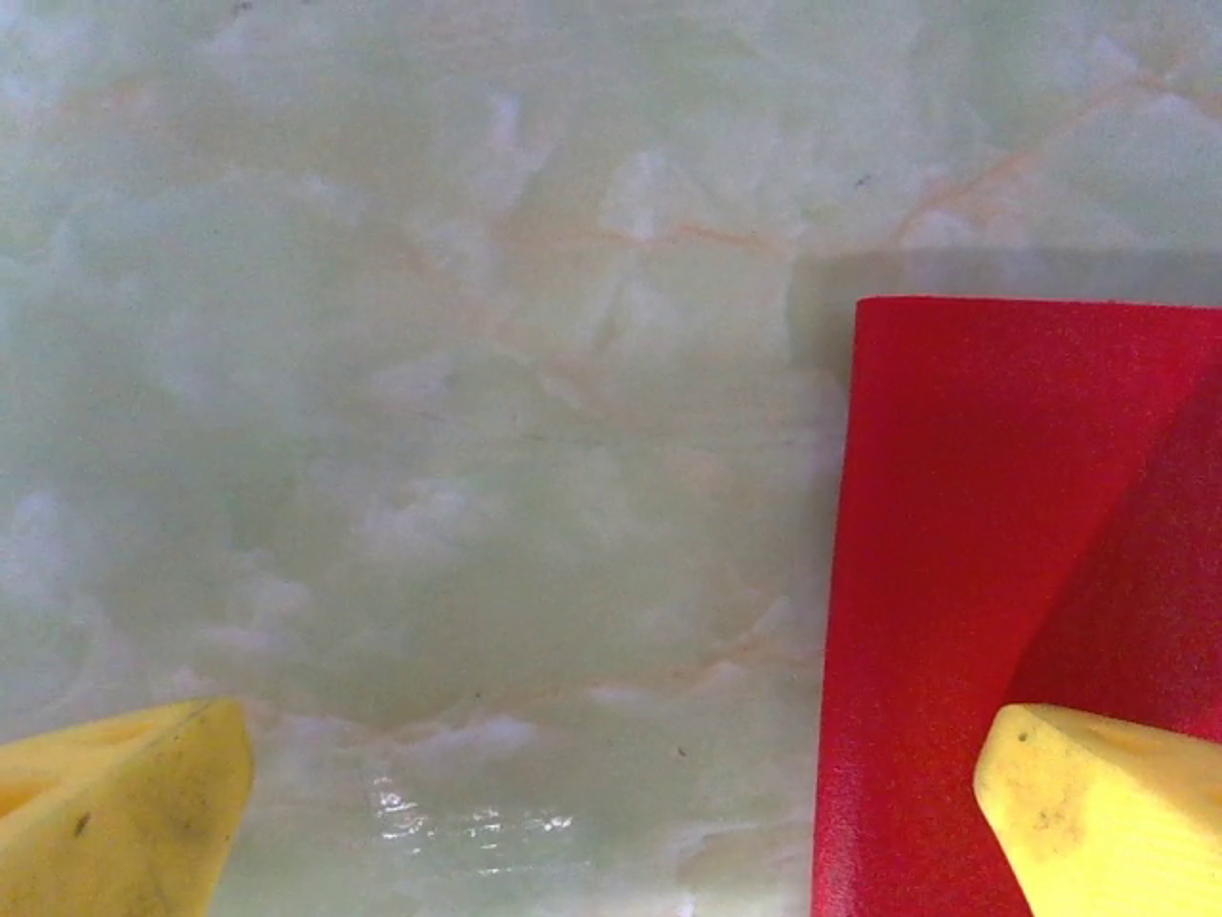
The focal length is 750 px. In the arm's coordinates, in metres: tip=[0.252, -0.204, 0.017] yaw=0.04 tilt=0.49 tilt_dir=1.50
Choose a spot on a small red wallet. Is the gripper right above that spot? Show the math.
Small red wallet: pixel (1028, 530)
Where the gripper would land: (617, 676)
Error right in the picture ≈ 0.050 m
Error up in the picture ≈ 0.021 m
Picture right, in the arm's axes = (cos(yaw), sin(yaw)) = (cos(0.04), sin(0.04)) = (0.999, 0.040)
Picture up, in the arm's axes = (-sin(yaw), cos(yaw)) = (-0.040, 0.999)
Move = error right × picture right + error up × picture up = 0.050 × (0.999, 0.040) + 0.021 × (-0.040, 0.999) = (0.049, 0.023) m
Target = tip + move = (0.252, -0.204) + (0.049, 0.023) = (0.301, -0.181) m
Distance to move = √(0.049² + 0.023²) = 0.054 m
Lined up (within 0.02 m)? 0.054 ≥ 0.02, so no
